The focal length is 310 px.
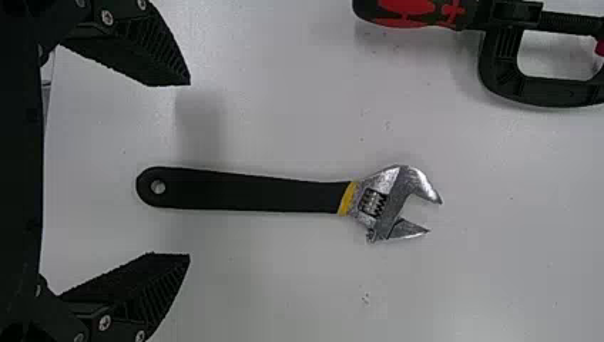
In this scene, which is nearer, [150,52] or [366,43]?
[150,52]

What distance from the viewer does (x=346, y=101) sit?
0.212 m

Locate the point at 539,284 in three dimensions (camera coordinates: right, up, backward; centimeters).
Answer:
(17.1, -8.3, -22.1)

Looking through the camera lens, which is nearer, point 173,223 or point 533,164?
point 173,223

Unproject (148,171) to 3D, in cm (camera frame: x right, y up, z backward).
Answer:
(-9.5, -0.1, -19.1)

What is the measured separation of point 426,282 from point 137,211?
199 millimetres

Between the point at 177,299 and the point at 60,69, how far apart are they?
0.541 ft

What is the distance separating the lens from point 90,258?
0.631 feet

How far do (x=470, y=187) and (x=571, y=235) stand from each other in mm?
87

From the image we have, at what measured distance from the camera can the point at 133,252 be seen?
7.69 inches

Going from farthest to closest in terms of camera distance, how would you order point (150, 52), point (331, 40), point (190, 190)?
point (331, 40) → point (190, 190) → point (150, 52)

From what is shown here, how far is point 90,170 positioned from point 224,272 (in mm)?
107

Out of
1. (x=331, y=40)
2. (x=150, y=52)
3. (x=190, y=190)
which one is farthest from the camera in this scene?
(x=331, y=40)

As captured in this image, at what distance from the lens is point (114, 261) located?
0.194 metres

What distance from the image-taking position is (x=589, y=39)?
232 mm

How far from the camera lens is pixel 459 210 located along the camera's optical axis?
21.7 centimetres

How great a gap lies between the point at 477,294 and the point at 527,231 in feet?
0.193

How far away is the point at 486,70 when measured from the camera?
21.2 centimetres

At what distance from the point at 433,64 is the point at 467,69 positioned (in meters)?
0.026

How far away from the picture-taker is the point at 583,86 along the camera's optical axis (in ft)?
0.707

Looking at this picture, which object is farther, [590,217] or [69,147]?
[590,217]

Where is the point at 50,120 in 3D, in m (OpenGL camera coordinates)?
(-0.159, 0.031, -0.193)

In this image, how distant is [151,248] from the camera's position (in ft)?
0.643
